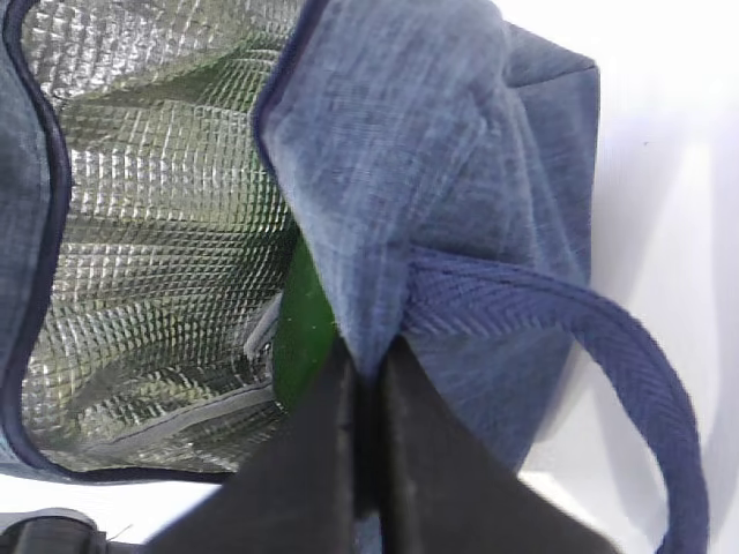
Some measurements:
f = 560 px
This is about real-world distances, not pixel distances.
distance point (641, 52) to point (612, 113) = 28 millimetres.
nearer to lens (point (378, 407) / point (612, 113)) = Point (378, 407).
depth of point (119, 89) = 206 millimetres.
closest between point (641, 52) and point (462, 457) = Point (462, 457).
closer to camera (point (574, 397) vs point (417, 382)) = Point (417, 382).
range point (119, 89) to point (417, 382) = 169 millimetres.
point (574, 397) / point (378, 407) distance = 157 millimetres.
